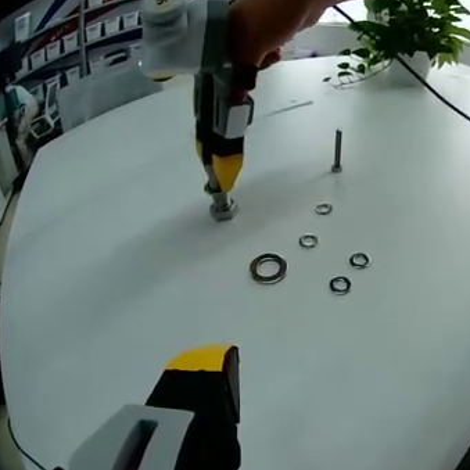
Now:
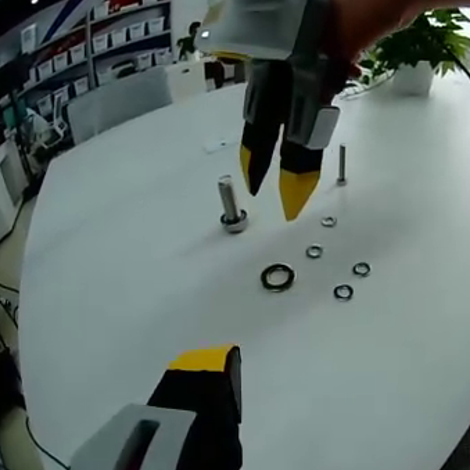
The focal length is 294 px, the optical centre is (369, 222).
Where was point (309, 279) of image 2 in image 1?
[303, 270]
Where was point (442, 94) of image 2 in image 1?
[438, 87]
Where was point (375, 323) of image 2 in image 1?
[374, 319]
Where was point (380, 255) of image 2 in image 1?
[378, 246]
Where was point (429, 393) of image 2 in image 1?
[433, 394]
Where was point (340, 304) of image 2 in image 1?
[336, 297]
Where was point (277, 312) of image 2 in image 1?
[271, 305]
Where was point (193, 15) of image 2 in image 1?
hidden
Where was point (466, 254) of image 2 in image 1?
[467, 247]
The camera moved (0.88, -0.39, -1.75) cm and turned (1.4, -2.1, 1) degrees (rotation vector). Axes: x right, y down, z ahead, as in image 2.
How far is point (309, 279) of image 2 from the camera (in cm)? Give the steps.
Same point in image 1: (303, 270)
Lens distortion: small
With the camera's turn undone = (303, 270) rotated by (-1.4, 2.1, -1) degrees = (315, 278)
Shift in x = 315 - 309 = 6 px, too small to triangulate
Depth by eye ≈ 27.7 cm
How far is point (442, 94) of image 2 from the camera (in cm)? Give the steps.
Same point in image 1: (438, 87)
Lens distortion: too large to triangulate
Depth by eye ≈ 101.2 cm
